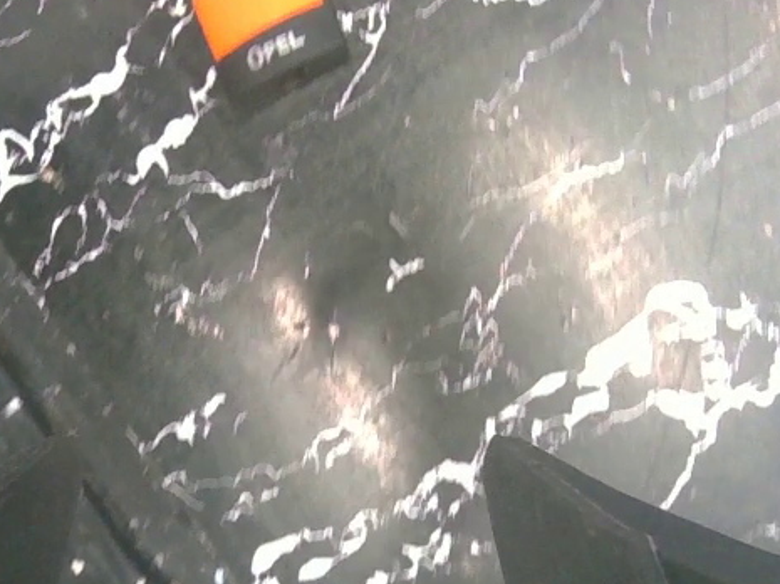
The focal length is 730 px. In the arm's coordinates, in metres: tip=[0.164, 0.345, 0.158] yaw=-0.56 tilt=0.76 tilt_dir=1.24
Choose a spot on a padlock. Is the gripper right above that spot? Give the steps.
Padlock: at (267, 19)
Spot straight below the gripper: (357, 360)
Offset right in the image ≈ -0.026 m
Offset up in the image ≈ 0.119 m
Image right, in the arm's axes = (cos(yaw), sin(yaw)) = (cos(-0.56), sin(-0.56)) = (0.847, -0.531)
Image up, in the arm's axes = (-sin(yaw), cos(yaw)) = (0.531, 0.847)
Move = offset right * image right + offset up * image up = -0.026 * (0.847, -0.531) + 0.119 * (0.531, 0.847) = (0.041, 0.115) m
New position = tip + move = (0.164, 0.345) + (0.041, 0.115) = (0.205, 0.460) m
Length of the move = sqrt(0.041^2 + 0.115^2) = 0.122 m
Lined up (within 0.02 m)? 0.122 >= 0.02, so no
